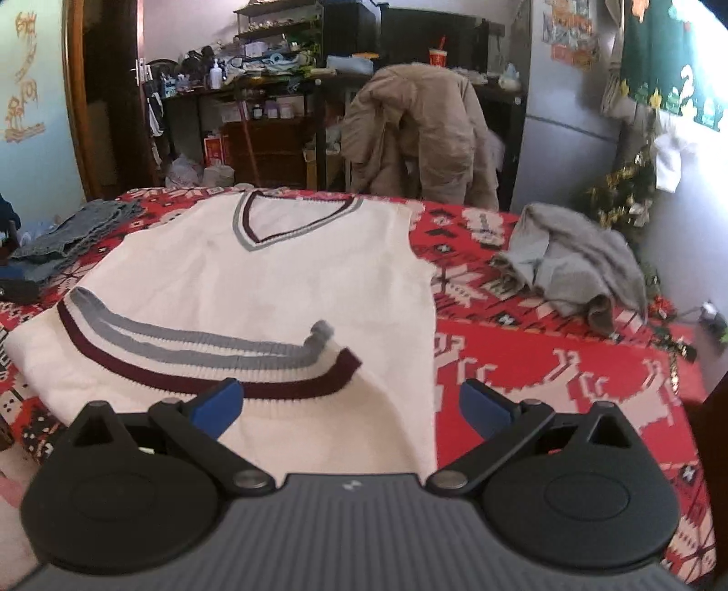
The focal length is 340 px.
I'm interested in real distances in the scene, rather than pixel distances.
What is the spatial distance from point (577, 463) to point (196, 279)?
0.362 meters

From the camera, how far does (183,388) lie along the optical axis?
0.220m

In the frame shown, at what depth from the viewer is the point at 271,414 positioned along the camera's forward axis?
8.14 inches

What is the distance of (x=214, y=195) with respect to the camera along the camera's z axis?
0.585 meters

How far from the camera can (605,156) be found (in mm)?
1125

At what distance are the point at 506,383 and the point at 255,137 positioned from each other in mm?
1865

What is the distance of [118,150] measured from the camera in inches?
80.42

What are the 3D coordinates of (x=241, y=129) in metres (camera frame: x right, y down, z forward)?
(-0.619, -0.965, 1.682)

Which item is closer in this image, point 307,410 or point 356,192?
point 307,410

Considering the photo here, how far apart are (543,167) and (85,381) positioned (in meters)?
1.665

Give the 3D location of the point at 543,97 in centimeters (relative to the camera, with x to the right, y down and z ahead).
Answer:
(83.2, -87.0, 109.1)

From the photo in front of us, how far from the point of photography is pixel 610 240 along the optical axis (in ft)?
1.177

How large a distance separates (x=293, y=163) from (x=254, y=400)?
1.750 meters

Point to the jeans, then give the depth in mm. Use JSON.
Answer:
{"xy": [73, 232], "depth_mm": 414}

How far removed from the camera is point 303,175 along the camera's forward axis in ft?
5.821

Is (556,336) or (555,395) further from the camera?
(556,336)

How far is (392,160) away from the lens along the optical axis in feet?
3.700

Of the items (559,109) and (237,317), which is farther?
(559,109)
